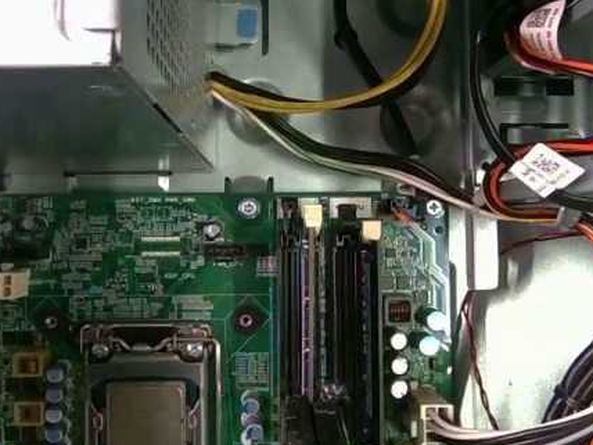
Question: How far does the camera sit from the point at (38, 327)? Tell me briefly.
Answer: About 21.0 cm.

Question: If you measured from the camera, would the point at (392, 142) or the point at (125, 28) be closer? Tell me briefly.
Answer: The point at (125, 28), it seems.

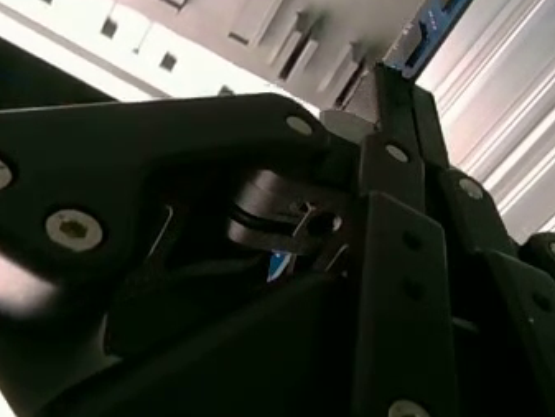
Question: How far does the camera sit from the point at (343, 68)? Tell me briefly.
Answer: About 36.7 cm.

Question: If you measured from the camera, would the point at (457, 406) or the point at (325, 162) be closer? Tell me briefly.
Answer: The point at (457, 406), it seems.

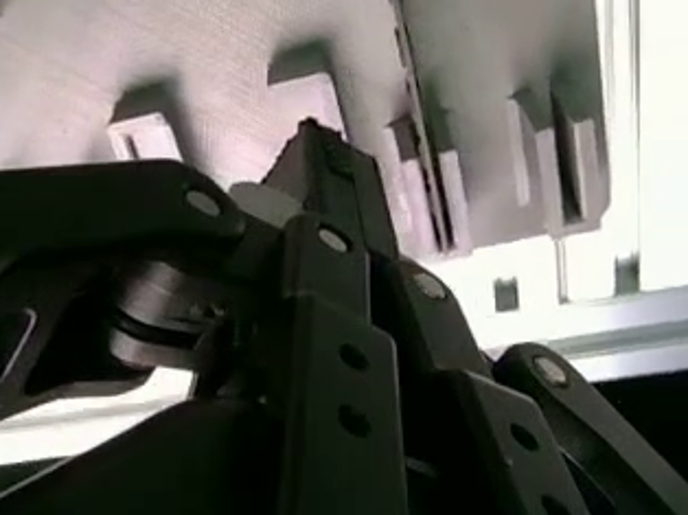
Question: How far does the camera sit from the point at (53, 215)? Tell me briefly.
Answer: About 9.8 cm.

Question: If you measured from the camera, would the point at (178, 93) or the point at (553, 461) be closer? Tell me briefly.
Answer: The point at (553, 461), it seems.

